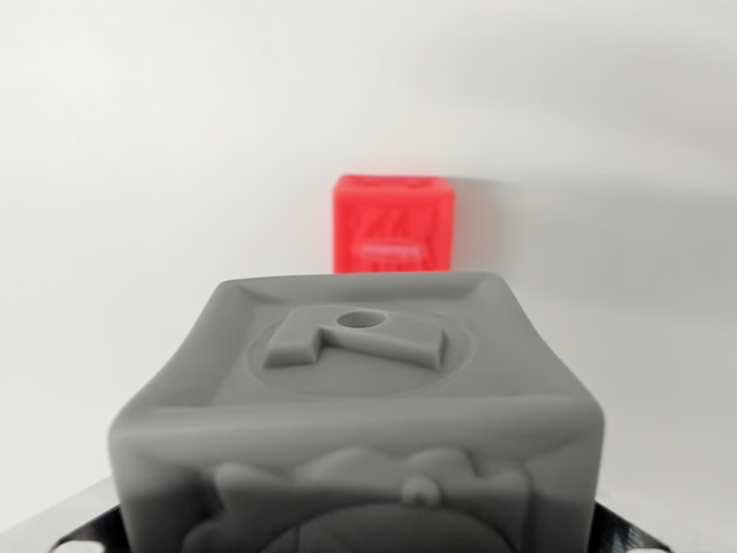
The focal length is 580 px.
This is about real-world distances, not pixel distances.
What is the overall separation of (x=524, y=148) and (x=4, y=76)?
0.262 meters

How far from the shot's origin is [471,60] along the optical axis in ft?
0.940

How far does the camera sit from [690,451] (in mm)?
346

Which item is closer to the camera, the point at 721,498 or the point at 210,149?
the point at 210,149

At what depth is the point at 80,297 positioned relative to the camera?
32.3cm

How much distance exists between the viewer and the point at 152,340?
33.0cm

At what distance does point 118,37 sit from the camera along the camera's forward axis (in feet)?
0.934

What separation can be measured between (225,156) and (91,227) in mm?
83

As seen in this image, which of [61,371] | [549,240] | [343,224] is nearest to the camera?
[343,224]

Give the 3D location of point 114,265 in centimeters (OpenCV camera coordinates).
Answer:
(-14.2, -0.7, 31.8)

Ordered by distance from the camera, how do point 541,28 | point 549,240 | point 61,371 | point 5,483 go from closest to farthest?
point 541,28 → point 549,240 → point 61,371 → point 5,483

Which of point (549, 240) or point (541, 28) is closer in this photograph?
point (541, 28)

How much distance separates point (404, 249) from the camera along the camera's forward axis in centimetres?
26.3

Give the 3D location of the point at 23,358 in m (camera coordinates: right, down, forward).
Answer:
(-0.201, 0.046, 0.334)

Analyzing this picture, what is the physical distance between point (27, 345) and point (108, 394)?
2.05 inches

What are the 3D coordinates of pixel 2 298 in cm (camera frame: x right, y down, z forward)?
(-20.6, 1.1, 32.3)

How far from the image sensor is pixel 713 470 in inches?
13.76

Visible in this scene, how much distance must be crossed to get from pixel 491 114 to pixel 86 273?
23.0cm

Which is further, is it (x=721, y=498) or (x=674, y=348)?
(x=721, y=498)

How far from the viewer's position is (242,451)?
0.068 meters

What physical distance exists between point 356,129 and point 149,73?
105 millimetres

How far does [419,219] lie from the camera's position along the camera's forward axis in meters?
0.259

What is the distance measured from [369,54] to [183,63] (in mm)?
91
